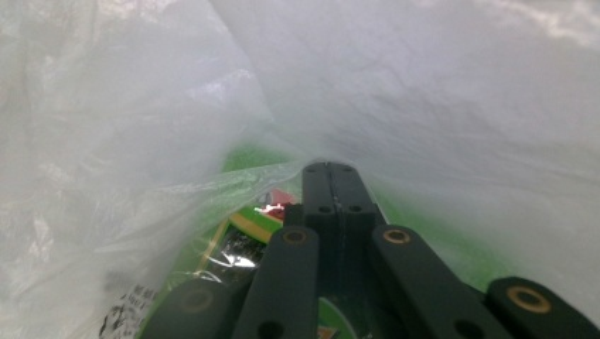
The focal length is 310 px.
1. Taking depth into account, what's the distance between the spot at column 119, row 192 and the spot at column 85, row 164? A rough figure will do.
approx. 3 centimeters
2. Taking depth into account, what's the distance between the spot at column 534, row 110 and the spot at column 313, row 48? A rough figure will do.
approx. 11 centimeters
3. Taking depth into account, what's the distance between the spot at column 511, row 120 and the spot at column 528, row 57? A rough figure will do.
approx. 4 centimeters
